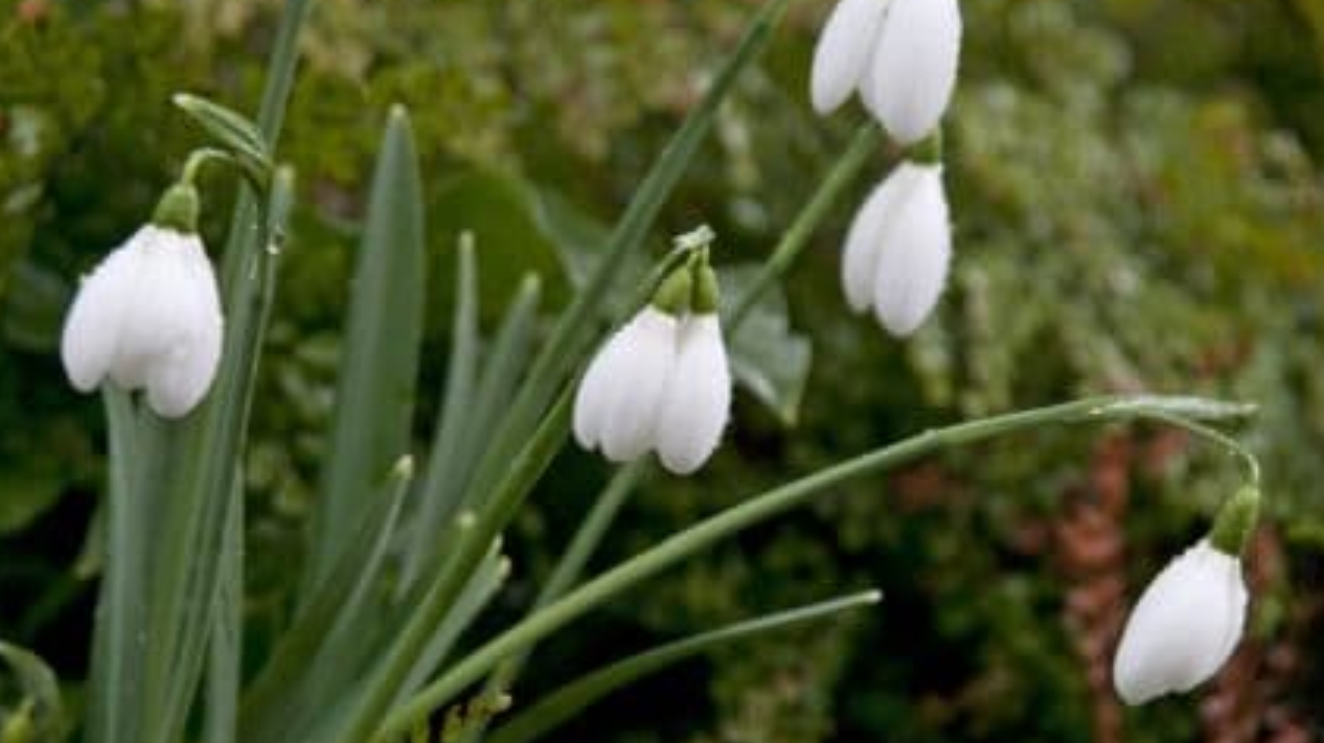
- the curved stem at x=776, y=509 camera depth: 39.9cm
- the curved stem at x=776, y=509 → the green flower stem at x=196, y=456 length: 6.3cm
